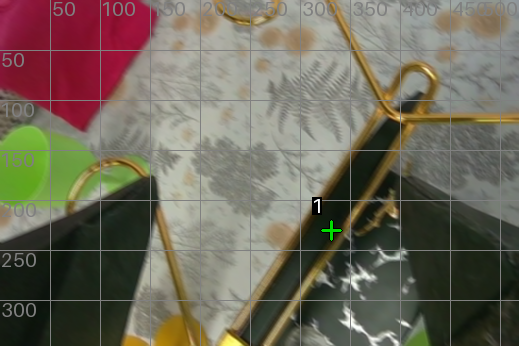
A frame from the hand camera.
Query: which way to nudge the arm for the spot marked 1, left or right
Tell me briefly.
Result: Right, no doubt.
